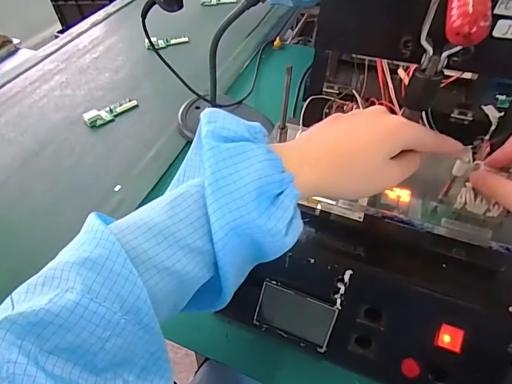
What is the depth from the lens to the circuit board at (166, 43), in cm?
84.9
